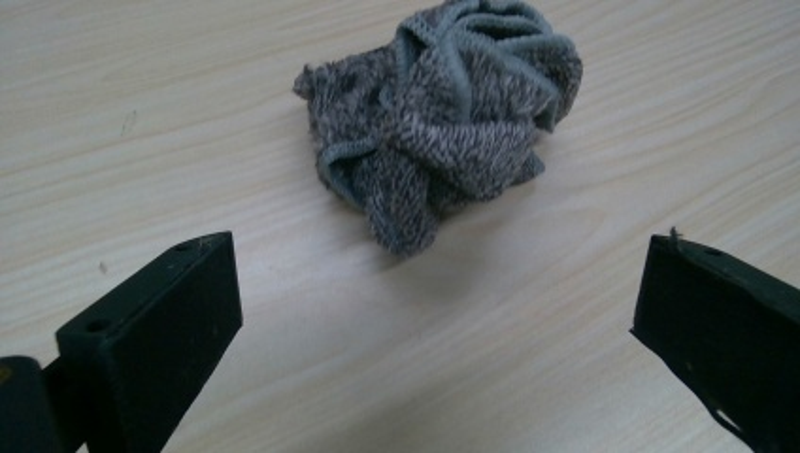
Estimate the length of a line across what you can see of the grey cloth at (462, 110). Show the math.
True size ~ 10.6 cm
Edge pixels: (321, 179), (576, 56)
Size in pixels = sqrt((576 - 321)**2 + (179 - 56)**2) = 283 px
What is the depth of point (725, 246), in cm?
18.0
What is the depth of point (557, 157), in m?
0.20
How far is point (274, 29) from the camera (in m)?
0.25
